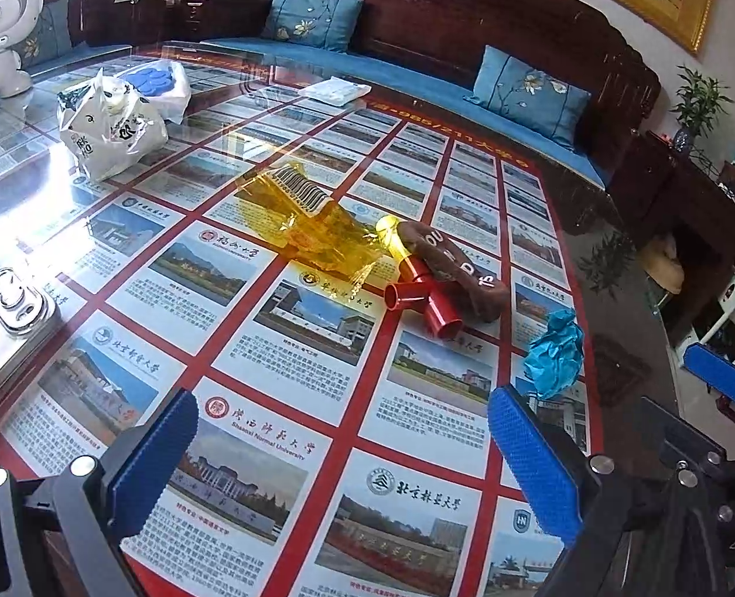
**What's nearer the camera in this picture, the surface at 601,67 or the surface at 295,28? Use a full sentence.**
Depth-wise, of the surface at 601,67 and the surface at 295,28, the nearer is the surface at 601,67.

**depth from camera for the surface at 255,305
Round it. Use a full sentence.**
The distance from the camera to the surface at 255,305 is 0.21 metres.

**What distance separates the surface at 206,266 from the camera? Round it. Use a full sentence.**
The surface at 206,266 has a depth from the camera of 0.22 metres.

